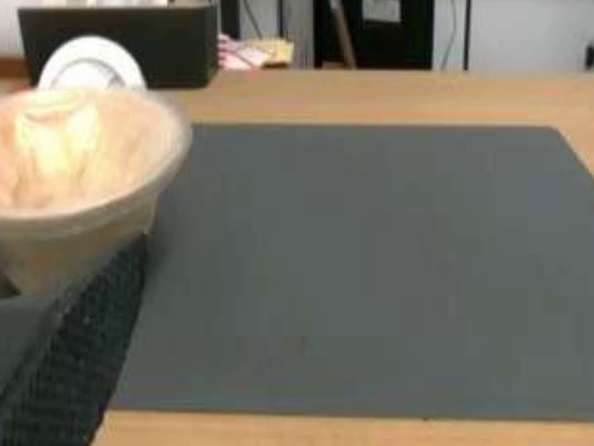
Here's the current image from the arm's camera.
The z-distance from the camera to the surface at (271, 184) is 50 cm.
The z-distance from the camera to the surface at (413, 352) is 31 cm.
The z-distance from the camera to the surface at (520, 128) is 59 cm.
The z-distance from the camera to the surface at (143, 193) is 32 cm.
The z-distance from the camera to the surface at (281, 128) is 62 cm.
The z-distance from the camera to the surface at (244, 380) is 30 cm.
